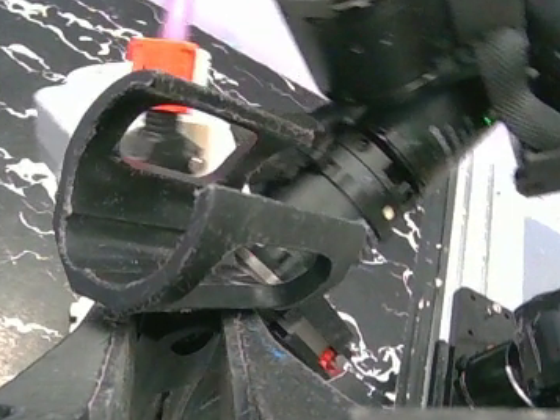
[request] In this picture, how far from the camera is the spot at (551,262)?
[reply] Roughly 0.727 m from the viewpoint.
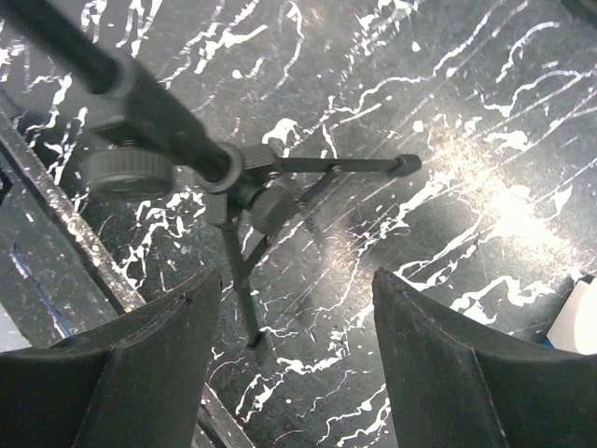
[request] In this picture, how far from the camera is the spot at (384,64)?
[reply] Roughly 0.234 m from the viewpoint.
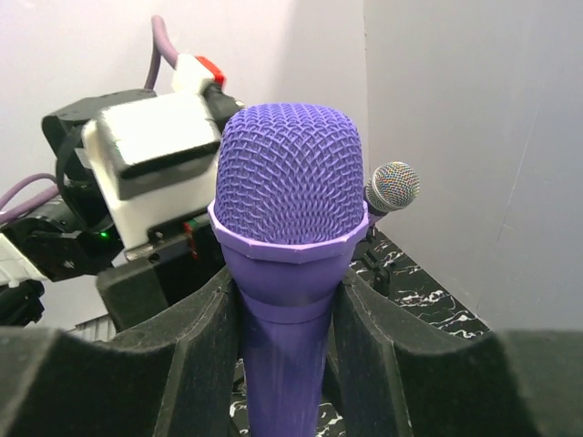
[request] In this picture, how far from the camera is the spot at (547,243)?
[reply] Roughly 0.548 m from the viewpoint.
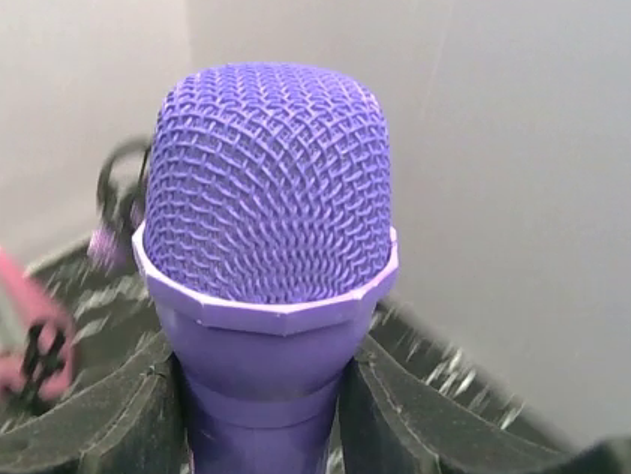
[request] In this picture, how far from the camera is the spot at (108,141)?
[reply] Roughly 0.871 m from the viewpoint.
